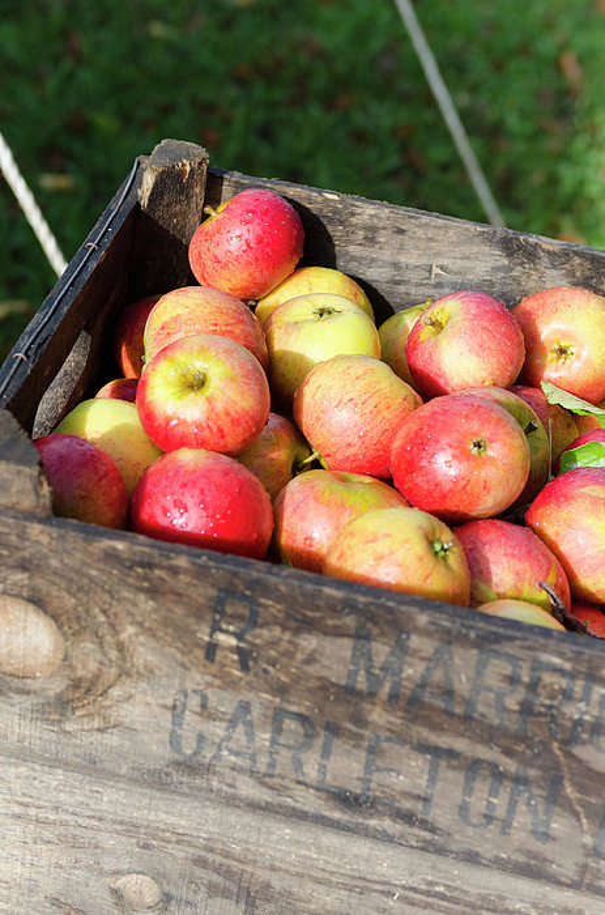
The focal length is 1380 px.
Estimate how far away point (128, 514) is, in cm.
71.9
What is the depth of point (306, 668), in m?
0.632
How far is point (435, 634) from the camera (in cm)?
61.6
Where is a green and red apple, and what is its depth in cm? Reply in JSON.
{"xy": [401, 554], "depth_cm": 66.8}
